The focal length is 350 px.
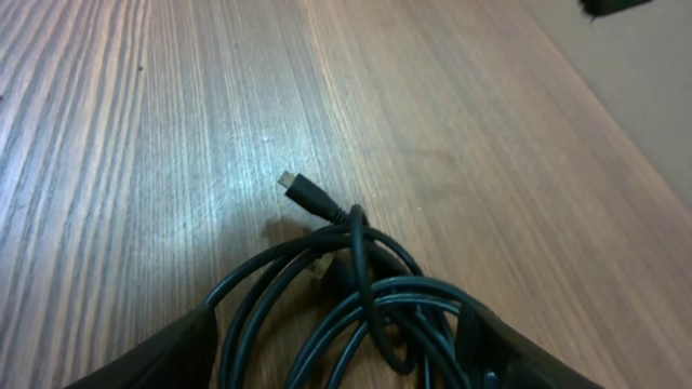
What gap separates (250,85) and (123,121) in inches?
3.29

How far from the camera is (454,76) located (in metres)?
0.347

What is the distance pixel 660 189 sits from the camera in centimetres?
36.5

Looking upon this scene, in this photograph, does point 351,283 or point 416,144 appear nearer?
point 351,283

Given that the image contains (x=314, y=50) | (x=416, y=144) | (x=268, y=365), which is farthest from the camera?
(x=314, y=50)

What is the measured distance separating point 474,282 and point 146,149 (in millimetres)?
207

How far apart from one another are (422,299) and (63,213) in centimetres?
17.0

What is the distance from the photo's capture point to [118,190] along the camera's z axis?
0.571ft

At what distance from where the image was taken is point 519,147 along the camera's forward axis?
0.318 meters

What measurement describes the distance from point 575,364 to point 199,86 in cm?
29.3

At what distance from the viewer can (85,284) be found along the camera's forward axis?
0.148 m

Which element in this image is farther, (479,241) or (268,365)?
(479,241)

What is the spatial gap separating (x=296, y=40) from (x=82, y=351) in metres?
0.252

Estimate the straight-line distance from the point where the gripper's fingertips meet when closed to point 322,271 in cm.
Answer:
8.0

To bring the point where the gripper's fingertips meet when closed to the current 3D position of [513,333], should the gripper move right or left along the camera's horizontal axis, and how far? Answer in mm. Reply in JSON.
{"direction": "right", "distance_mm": 37}

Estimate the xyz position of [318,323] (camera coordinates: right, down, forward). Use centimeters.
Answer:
(-1.2, 6.4, 17.2)

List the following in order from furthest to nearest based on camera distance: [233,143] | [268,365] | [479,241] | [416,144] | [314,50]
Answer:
[314,50] > [416,144] > [479,241] > [233,143] > [268,365]

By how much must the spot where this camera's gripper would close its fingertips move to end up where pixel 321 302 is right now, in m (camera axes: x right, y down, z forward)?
(-0.010, 0.020, 0.084)

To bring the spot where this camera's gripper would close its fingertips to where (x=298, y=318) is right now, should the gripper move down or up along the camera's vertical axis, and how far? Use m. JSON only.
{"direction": "down", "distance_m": 0.026}

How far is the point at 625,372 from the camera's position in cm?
22.0

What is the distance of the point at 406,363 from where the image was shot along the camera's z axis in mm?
168

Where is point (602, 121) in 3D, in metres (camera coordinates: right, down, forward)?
(0.306, -0.085, 0.407)

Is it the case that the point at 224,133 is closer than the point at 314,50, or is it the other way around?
the point at 224,133

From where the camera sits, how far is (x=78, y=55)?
209 millimetres

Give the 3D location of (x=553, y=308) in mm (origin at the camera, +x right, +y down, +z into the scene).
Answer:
(138, 75, 228)

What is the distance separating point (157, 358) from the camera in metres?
0.064

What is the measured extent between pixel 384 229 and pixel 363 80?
13.9 centimetres
